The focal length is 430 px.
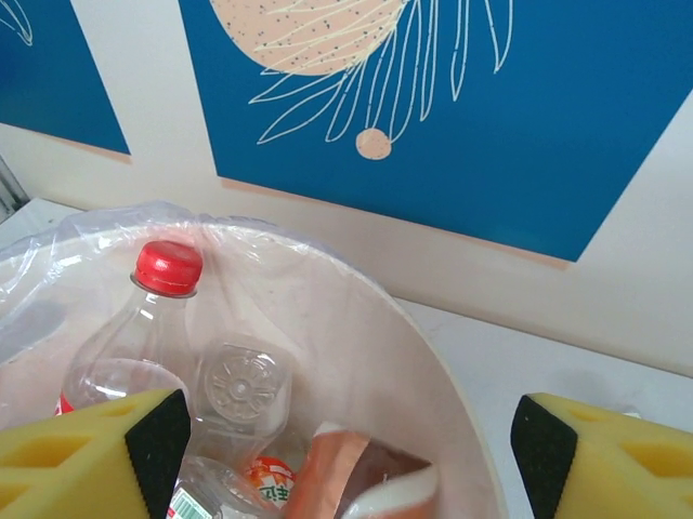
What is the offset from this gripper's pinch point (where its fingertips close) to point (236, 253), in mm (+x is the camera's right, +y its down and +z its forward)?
(-58, -37, 130)

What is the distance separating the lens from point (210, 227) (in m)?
0.217

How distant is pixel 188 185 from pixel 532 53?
1.357 ft

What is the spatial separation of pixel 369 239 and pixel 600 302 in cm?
26.6

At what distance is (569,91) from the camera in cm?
32.7

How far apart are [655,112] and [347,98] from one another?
0.247 metres

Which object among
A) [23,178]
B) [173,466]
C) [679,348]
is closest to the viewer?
[173,466]

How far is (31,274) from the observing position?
19.6cm

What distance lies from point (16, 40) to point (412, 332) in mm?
549

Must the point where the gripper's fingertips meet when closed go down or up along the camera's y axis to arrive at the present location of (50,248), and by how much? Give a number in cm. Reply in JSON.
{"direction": "up", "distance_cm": 3.9}

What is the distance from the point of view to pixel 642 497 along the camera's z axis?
0.055 metres

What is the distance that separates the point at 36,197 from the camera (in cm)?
67.7

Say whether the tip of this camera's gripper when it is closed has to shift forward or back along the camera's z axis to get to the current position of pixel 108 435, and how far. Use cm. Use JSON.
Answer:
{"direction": "back", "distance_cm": 2.5}

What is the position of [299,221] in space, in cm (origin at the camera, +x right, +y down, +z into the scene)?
(-5.5, -4.8, 52.7)

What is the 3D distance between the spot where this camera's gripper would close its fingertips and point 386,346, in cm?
12.4

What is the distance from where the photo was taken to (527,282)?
48.0 cm

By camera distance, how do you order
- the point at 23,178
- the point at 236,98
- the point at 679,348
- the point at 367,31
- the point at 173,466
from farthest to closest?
1. the point at 23,178
2. the point at 679,348
3. the point at 236,98
4. the point at 367,31
5. the point at 173,466

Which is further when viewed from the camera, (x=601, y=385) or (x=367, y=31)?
(x=601, y=385)

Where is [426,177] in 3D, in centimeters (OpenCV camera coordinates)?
(8.2, -8.2, 42.5)

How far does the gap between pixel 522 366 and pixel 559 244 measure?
15.6cm

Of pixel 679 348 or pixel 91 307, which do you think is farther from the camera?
pixel 679 348

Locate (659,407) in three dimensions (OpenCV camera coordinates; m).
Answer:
(0.352, 0.165, 0.470)

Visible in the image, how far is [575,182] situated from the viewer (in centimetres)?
37.8

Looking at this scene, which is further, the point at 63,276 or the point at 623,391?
the point at 623,391

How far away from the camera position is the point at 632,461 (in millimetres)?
63

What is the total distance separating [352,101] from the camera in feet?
1.284

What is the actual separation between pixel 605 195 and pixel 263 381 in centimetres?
33.4
